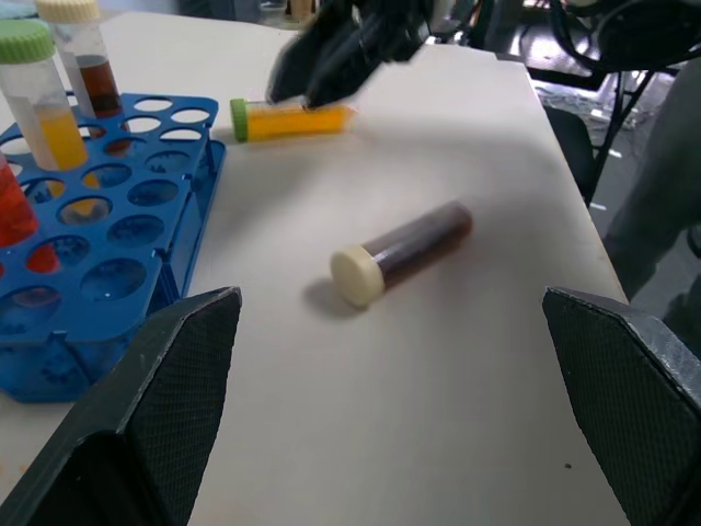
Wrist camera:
Q1. Does the green cap at column 239, row 119 appear deeper in the image than point column 446, row 345?
A1. Yes.

Q2. What's the distance from my viewpoint to point column 403, row 56?
A2. 23.5 cm.

Q3. How far does the camera sit from point column 44, row 233?
A3. 21.6 cm.

Q4. Check the photo: how much farther is point column 402, row 161 than point column 68, row 191?
A4. 13.4 cm.

Q5. Depth-wise, point column 142, row 260 or point column 553, row 150: which comes first?
A5. Point column 142, row 260.

Q6. What's the spatial distance between the green cap at column 239, row 119 and point column 68, row 191?
A6. 16.8 cm.

